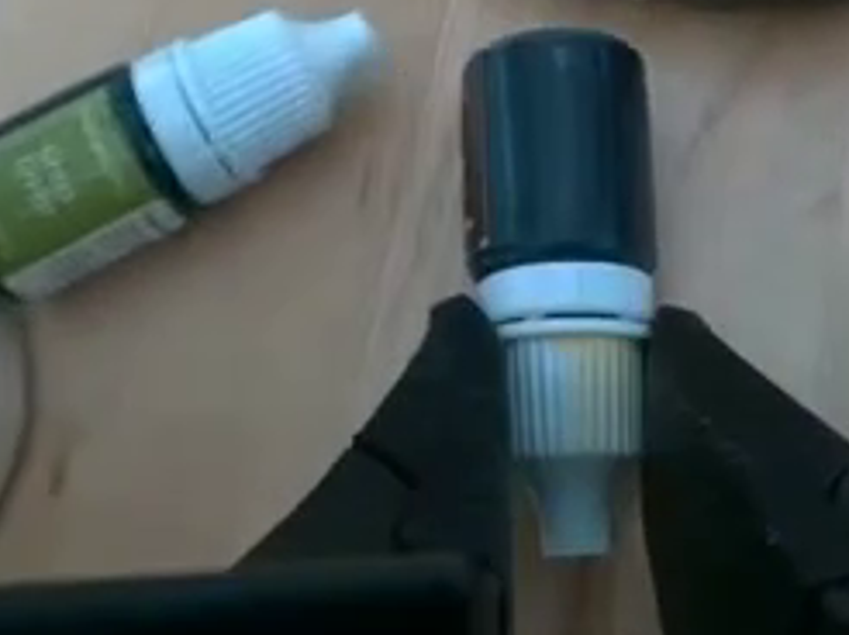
the dropper bottle located at (557, 150) width across - 1.6cm
true length of the dropper bottle located at (557, 150) - 4.8cm
depth of the dropper bottle located at (557, 150) - 10.2cm
